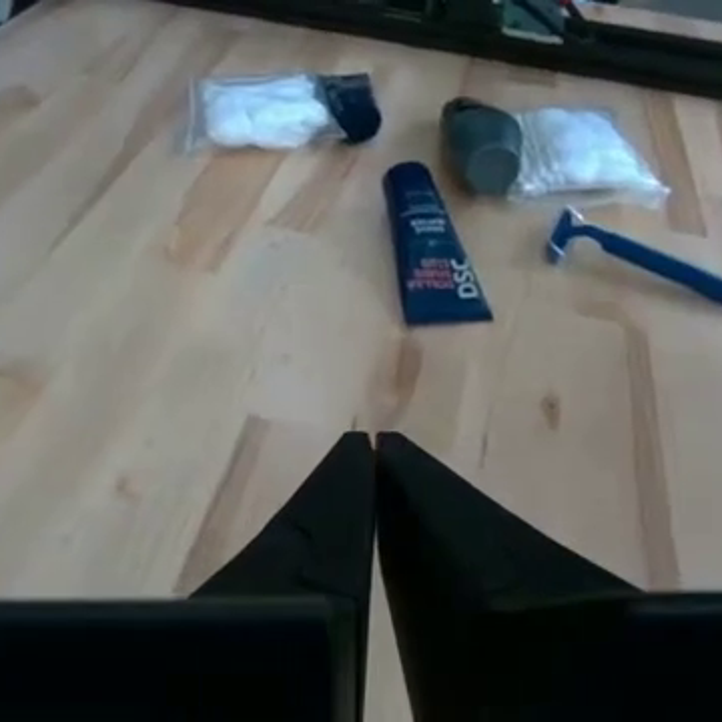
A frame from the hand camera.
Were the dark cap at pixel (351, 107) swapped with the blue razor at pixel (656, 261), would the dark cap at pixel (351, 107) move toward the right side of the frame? yes
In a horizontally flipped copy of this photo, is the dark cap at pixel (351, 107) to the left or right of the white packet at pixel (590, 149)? right
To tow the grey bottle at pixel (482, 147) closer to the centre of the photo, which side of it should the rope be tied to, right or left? left
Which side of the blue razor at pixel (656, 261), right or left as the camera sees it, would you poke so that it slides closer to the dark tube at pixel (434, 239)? right
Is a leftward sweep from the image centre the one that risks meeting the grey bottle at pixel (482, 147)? no
